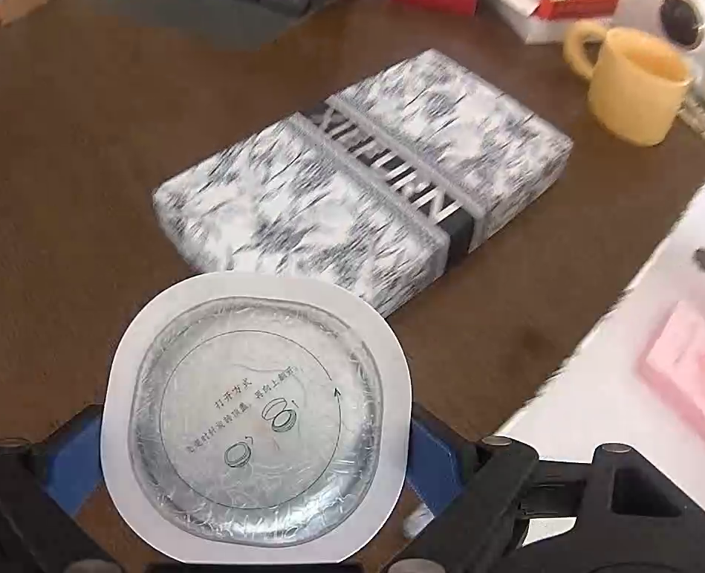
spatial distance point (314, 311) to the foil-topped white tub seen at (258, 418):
0.029 metres
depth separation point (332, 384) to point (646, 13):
0.289 metres
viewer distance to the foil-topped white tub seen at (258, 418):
0.124 metres
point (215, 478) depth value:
0.119 metres
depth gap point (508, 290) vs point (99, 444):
0.158 metres
